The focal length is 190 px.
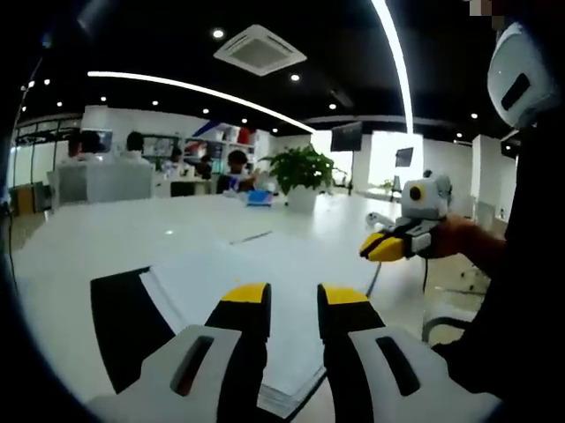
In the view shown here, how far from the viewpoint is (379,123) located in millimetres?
4674

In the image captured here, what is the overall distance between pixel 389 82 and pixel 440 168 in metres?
2.801

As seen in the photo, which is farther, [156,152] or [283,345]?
[156,152]

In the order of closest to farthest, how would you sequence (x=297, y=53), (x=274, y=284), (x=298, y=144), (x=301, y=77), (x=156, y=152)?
1. (x=274, y=284)
2. (x=297, y=53)
3. (x=301, y=77)
4. (x=156, y=152)
5. (x=298, y=144)

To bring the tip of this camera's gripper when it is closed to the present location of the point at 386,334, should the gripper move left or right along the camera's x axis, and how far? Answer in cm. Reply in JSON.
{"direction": "right", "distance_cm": 3.9}

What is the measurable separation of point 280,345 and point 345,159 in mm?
4827

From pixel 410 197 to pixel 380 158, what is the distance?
5.180m

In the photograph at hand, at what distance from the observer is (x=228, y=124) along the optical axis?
5.200m

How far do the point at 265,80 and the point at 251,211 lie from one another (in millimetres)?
3649

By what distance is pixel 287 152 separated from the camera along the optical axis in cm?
80.6

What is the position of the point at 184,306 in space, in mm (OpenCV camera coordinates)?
(-139, 130, 189)

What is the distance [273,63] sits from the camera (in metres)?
2.082

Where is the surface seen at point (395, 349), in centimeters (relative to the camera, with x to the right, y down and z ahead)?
(3.7, 5.1, 4.4)

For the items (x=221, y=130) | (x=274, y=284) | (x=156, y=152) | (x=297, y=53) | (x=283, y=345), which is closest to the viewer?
(x=283, y=345)

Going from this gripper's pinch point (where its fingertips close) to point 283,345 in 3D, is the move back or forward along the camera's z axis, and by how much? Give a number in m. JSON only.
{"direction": "forward", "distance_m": 0.034}

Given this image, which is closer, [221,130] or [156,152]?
[156,152]

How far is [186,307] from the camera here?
18.8 centimetres

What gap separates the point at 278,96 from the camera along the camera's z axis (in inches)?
160.88

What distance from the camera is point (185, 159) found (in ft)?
14.099

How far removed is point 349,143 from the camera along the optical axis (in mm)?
2094

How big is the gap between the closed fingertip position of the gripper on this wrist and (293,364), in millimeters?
103

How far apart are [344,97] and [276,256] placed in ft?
14.655

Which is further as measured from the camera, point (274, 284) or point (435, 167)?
point (435, 167)

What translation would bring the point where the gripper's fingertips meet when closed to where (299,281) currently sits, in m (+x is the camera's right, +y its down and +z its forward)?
(0.017, 0.074, 0.168)

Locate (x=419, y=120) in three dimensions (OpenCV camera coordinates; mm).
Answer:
(3288, -2202, 3572)

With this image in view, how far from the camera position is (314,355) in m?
0.145

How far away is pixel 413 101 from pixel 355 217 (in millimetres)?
3996
